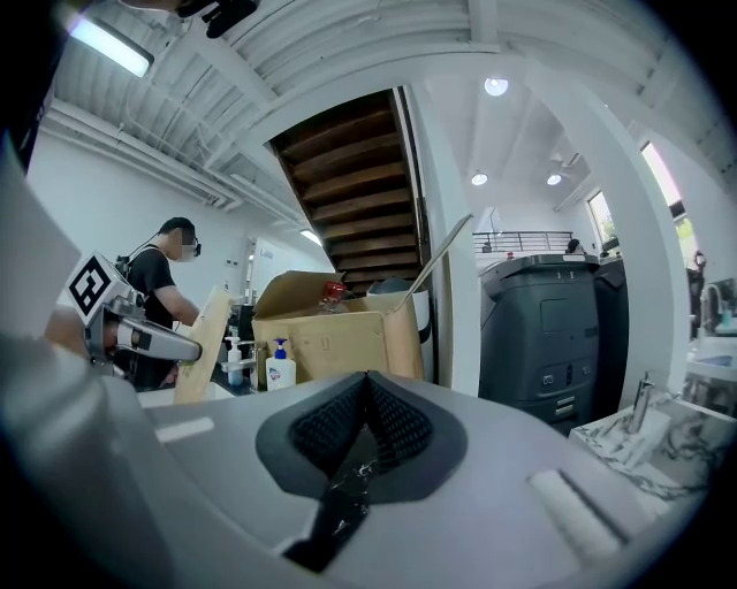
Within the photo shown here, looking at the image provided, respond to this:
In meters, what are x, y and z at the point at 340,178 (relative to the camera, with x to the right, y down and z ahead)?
(-0.307, -1.156, 1.613)

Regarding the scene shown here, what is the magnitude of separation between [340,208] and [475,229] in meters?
4.768

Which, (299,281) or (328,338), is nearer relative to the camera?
(328,338)

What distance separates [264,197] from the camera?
76.96 inches

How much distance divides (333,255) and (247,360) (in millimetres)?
2044

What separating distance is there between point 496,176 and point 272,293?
6502mm

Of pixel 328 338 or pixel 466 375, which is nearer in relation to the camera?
pixel 328 338

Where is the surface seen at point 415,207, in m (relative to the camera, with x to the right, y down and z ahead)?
(0.456, -0.837, 1.634)

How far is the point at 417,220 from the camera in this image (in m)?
1.732

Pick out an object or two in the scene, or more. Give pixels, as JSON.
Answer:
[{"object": "dark machine", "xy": [554, 335]}]

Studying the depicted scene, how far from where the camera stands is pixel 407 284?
1311 mm

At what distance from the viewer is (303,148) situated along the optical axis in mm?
1365

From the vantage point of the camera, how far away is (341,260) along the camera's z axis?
98.81 inches

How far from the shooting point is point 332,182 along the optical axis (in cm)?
164.5

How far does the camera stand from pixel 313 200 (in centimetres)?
181.5

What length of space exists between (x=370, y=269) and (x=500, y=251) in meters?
4.545

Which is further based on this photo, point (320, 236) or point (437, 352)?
point (320, 236)

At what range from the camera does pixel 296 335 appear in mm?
457
